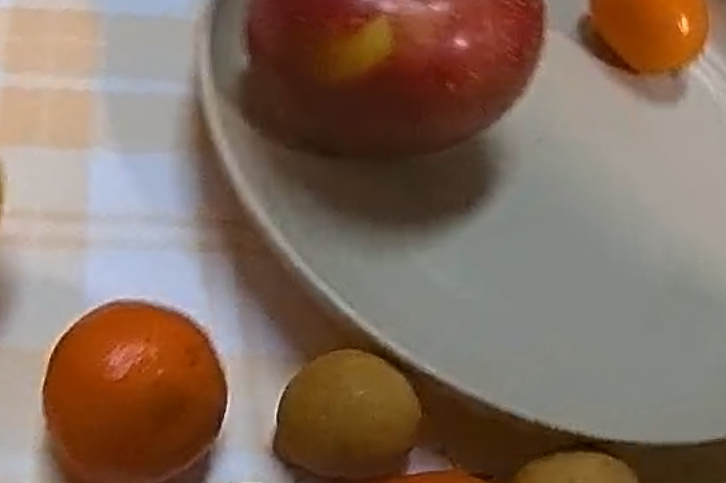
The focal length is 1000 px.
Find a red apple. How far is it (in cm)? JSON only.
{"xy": [401, 19], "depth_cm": 20.9}
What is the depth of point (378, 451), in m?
0.195
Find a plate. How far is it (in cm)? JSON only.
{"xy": [645, 259], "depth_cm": 26.4}
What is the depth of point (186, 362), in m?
0.179
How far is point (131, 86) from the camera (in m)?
0.249
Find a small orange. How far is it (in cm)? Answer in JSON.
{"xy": [134, 386], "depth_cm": 17.3}
